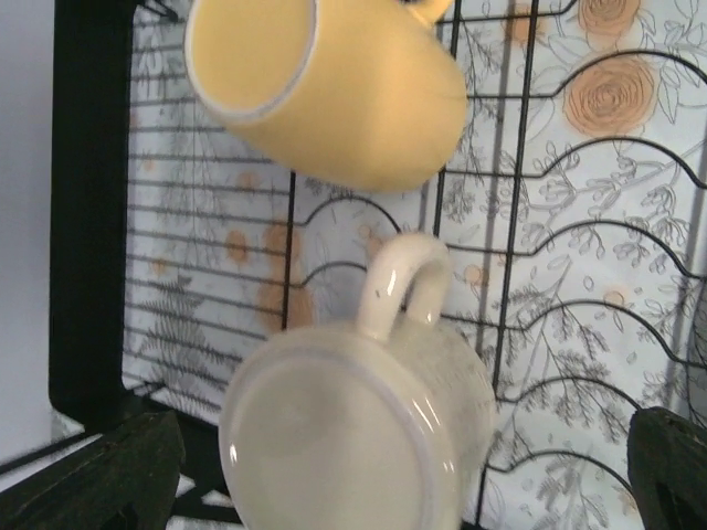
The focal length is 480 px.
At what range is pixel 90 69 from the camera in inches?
12.80

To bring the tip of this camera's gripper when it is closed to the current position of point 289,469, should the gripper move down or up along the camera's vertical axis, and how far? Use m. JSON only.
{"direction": "down", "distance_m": 0.042}

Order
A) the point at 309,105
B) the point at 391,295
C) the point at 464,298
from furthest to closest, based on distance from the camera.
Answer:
the point at 464,298 > the point at 391,295 > the point at 309,105

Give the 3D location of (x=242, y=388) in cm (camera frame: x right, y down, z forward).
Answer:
(-4.2, 4.7, 18.8)

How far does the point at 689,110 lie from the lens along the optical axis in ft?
0.642

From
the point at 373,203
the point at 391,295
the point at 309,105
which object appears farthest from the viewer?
the point at 373,203

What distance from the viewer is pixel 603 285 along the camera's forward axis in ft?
0.716

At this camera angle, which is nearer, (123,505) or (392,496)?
(123,505)

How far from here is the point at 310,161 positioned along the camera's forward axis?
0.181m

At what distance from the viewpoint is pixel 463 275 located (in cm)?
25.3

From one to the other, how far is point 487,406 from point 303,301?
0.140 meters

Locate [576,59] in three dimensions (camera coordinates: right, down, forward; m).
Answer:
(0.106, -0.098, 0.218)

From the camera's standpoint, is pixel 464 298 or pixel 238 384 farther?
pixel 464 298

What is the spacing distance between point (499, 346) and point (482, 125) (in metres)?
0.114

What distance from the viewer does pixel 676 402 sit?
205 mm

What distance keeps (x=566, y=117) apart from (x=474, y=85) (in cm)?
5.0

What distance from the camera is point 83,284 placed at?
340mm

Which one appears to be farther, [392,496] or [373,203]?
[373,203]

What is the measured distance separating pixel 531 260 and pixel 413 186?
0.231ft

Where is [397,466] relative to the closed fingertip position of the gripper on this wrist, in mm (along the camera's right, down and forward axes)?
(5, 33, 63)

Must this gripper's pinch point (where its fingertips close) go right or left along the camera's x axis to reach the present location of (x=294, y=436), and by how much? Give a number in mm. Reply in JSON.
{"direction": "left", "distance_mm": 31}

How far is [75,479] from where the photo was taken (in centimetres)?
7.1

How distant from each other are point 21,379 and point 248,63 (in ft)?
1.377

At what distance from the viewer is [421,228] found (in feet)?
0.867

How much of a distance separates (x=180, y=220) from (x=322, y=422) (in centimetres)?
23.9

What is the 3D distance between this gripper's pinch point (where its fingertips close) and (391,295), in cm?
8.0

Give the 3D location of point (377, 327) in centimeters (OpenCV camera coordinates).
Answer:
(0.9, 2.2, 16.9)
